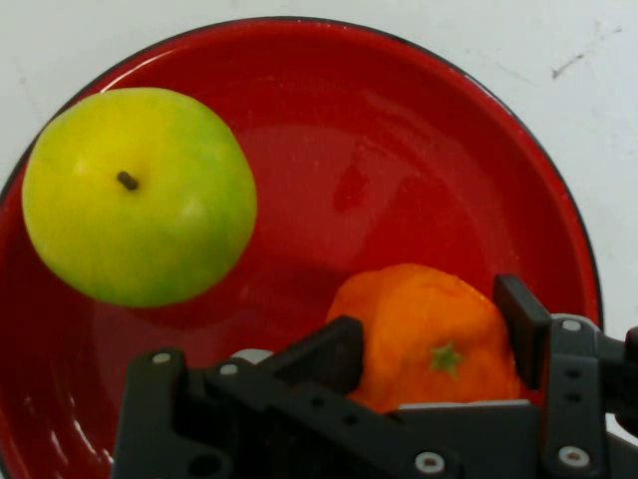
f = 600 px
distance from the apple near <138, 194> to pixel <437, 93> = 129 mm.
depth of the red plate near <399, 130> = 260 mm.
estimated depth of pixel <582, 433> = 99 mm.
range offset pixel <582, 46> behind pixel <502, 150> = 47 mm.
